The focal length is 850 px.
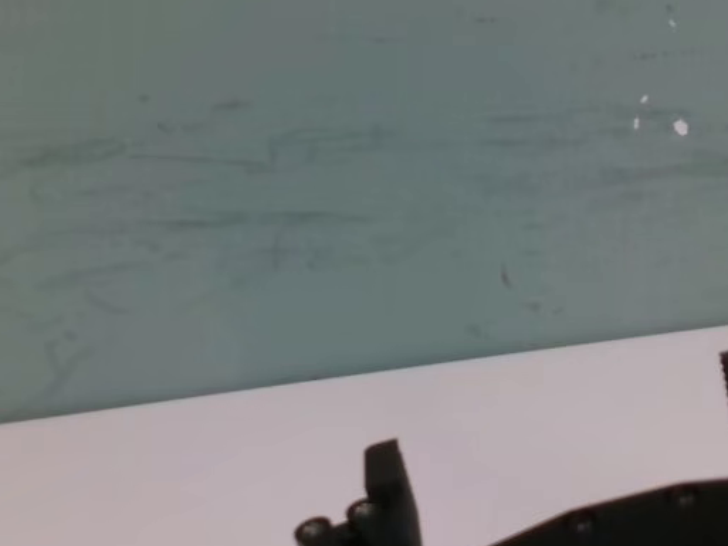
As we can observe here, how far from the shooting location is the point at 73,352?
0.480 metres

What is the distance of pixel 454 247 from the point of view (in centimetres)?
49.0

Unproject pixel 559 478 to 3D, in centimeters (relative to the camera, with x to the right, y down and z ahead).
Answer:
(8.5, 9.0, 37.4)

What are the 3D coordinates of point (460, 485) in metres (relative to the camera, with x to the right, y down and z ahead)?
(0.042, 0.093, 0.375)

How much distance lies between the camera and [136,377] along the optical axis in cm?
48.9

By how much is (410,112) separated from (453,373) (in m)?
0.150

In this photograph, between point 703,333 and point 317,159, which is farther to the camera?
point 703,333

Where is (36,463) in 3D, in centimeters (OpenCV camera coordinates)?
(-16.4, 9.5, 43.3)

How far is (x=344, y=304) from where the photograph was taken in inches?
19.36

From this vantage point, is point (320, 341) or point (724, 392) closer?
point (724, 392)

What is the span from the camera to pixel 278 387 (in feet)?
1.617

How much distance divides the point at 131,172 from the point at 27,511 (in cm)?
17.6

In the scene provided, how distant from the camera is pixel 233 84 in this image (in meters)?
0.450

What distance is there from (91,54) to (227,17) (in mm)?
72

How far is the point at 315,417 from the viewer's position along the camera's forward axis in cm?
45.0

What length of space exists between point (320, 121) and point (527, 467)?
0.210 metres

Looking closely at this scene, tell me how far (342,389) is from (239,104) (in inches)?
6.59

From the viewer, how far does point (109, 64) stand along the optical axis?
17.33 inches

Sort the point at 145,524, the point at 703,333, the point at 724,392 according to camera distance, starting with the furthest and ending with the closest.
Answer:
the point at 703,333 > the point at 724,392 > the point at 145,524

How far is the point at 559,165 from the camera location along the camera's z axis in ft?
1.587

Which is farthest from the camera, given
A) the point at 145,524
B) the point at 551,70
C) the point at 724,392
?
the point at 551,70

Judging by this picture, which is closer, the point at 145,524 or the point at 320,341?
the point at 145,524

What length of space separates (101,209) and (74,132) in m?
0.042
